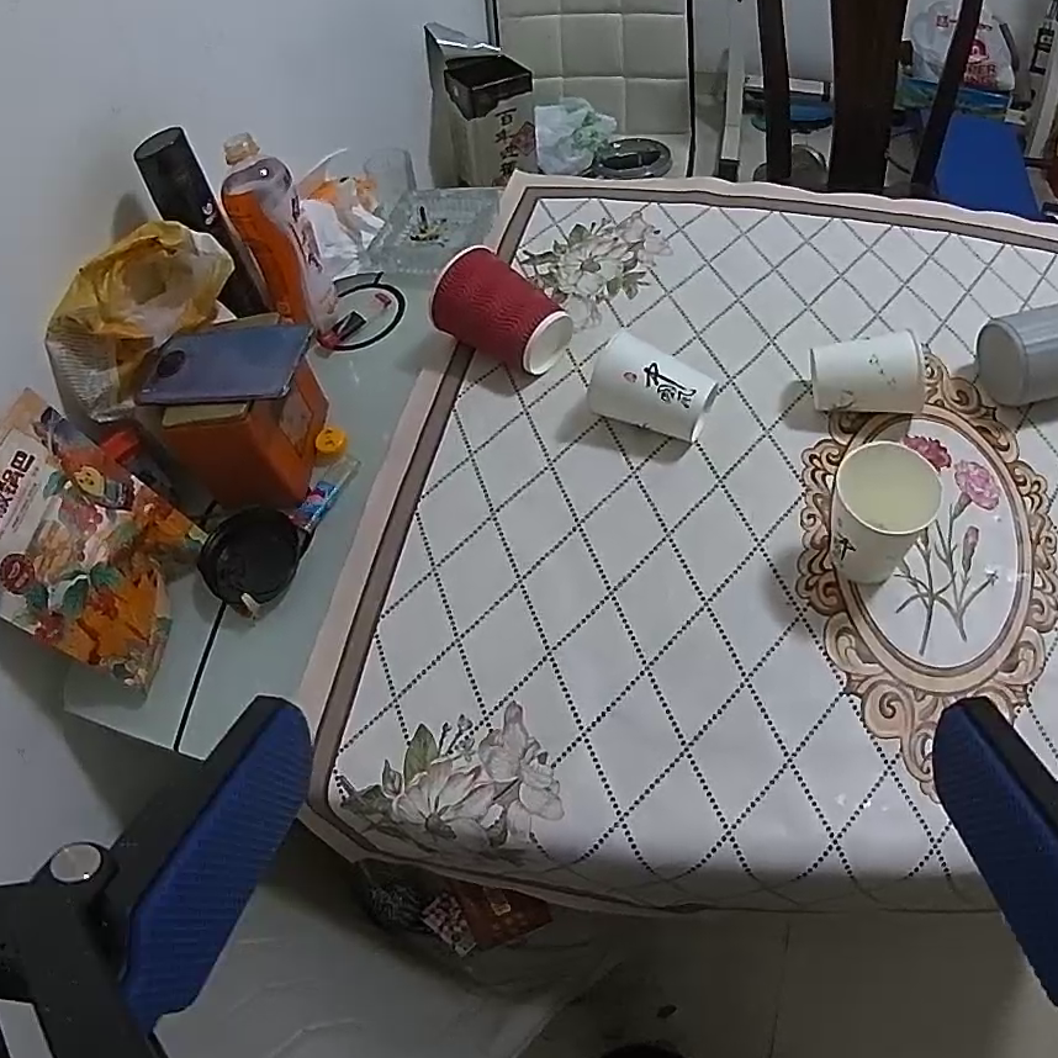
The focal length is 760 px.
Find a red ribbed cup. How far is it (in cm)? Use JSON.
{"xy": [491, 308], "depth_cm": 61.8}
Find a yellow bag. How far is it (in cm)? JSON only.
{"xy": [142, 291], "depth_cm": 53.1}
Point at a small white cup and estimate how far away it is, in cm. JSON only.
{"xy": [889, 492], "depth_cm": 46.9}
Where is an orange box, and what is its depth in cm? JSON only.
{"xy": [252, 453], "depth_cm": 53.1}
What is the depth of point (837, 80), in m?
1.197
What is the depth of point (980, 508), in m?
0.549
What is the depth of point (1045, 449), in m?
0.576
